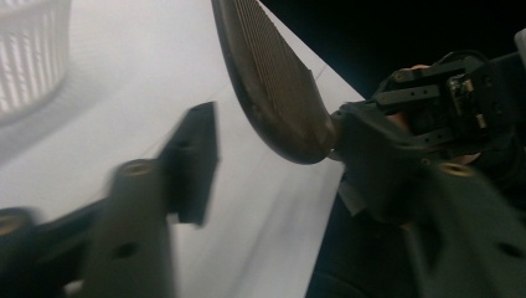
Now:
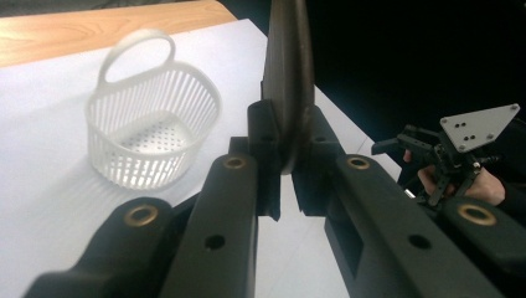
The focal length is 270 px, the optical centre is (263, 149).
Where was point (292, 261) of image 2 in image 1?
[229, 214]
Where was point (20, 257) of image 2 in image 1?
out of view
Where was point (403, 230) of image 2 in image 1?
on the gripper
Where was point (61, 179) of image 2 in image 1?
out of view
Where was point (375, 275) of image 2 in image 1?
on the gripper
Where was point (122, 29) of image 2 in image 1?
out of view
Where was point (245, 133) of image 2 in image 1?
[157, 51]
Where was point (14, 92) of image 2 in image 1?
out of view
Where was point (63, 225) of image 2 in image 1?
out of view
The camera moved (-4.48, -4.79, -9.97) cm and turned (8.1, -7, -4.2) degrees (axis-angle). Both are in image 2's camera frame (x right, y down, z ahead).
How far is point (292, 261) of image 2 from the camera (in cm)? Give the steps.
In image 1: (229, 214)
Lens distortion: small
Corrected for the turn = (229, 214) rotated by (-8.1, 7, 4.2) degrees = (255, 254)
Disparity in x = 255 - 292 = -37 px
Pixels from centre = 255 - 263 = -8 px
Depth = (focal length · move right - pixels from centre · move ahead) / disparity = (270 · (-4.48) - (-8) · (-9.97)) / (-37) = (-1209.6 - 79.76) / (-37) = -1289.36 / (-37) = 34.8 cm
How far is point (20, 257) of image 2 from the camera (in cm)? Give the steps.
In image 1: out of view, so can't triangulate
Estimated depth ≈ 22.3 cm
